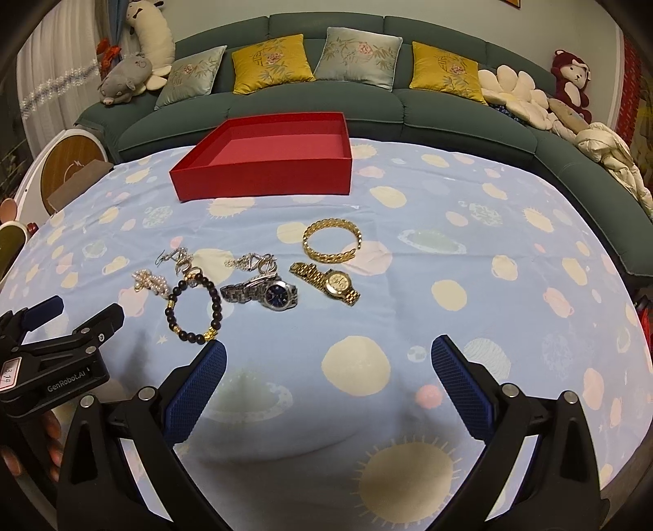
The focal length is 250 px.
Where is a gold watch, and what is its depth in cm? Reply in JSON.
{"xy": [334, 282], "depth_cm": 20.3}
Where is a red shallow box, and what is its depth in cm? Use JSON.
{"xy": [266, 142], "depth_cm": 43.6}
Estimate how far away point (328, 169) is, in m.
0.277
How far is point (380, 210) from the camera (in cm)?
28.1
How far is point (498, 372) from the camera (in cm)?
14.9
